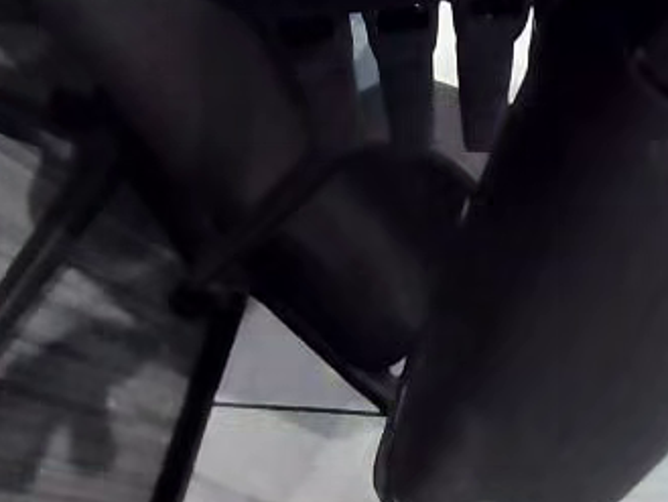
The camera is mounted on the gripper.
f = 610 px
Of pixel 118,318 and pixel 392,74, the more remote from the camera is pixel 118,318.
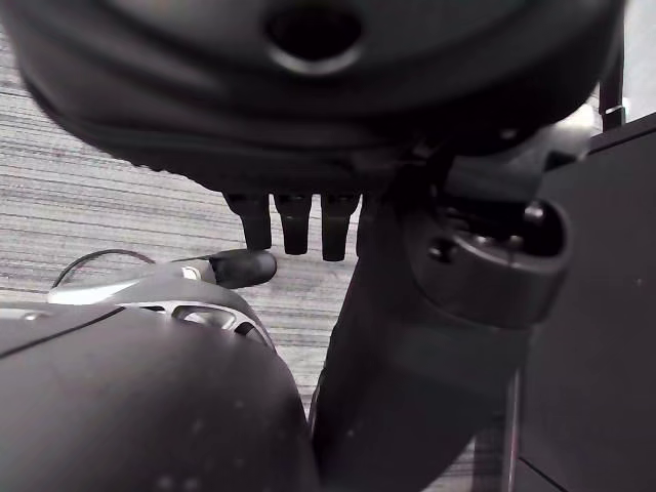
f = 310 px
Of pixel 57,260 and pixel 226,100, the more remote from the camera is pixel 57,260.
